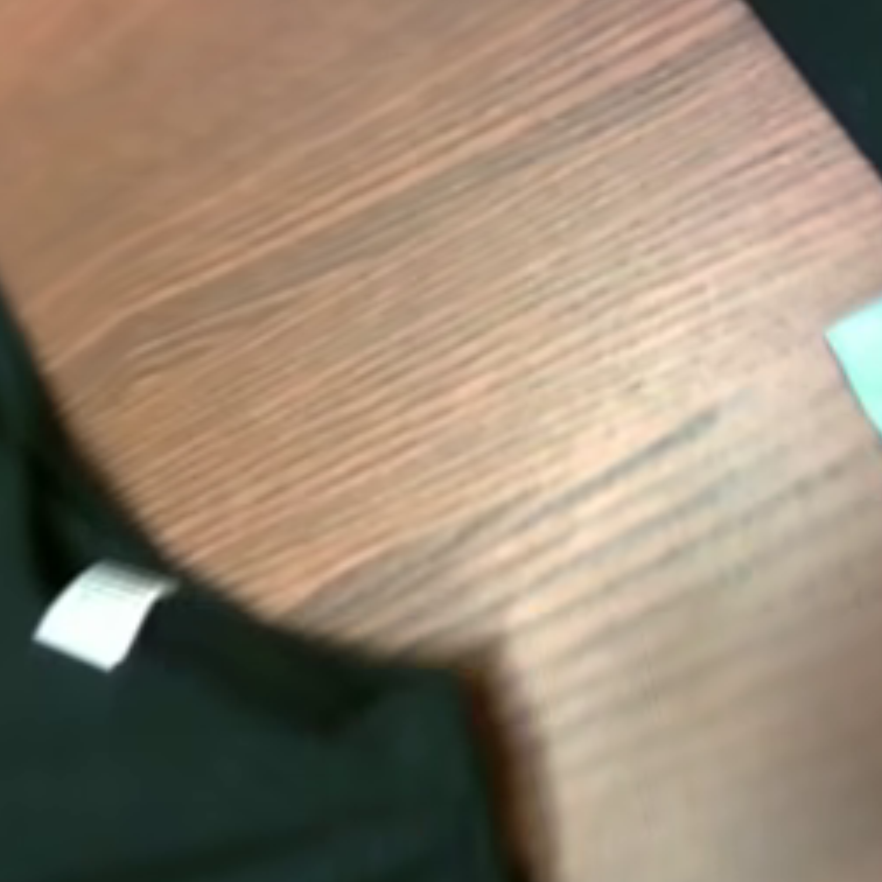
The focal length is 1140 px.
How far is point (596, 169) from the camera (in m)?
0.300
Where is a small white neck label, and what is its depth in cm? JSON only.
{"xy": [89, 624], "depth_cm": 33.5}
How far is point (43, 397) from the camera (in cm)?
37.4
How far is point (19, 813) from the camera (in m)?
0.382
